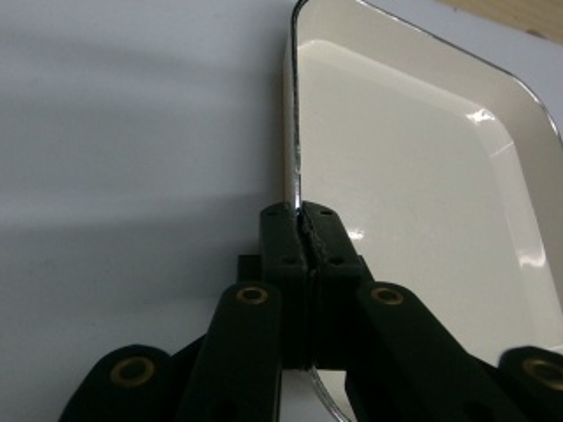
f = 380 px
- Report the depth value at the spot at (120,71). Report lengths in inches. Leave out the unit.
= 5.0
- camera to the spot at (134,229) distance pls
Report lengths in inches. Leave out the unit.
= 4.6
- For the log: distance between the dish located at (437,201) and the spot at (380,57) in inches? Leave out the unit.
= 3.2
